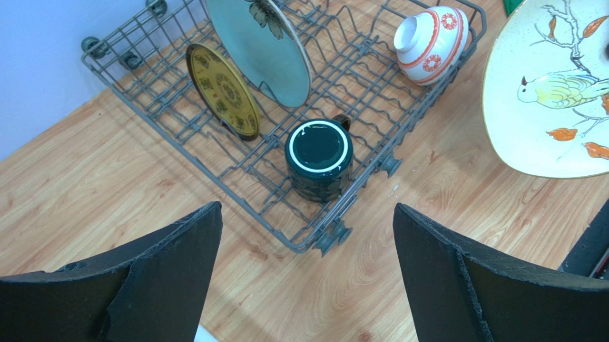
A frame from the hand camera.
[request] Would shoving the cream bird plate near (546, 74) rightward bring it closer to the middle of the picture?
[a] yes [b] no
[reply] [b] no
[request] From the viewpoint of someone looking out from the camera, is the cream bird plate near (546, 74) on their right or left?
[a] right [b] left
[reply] [a] right
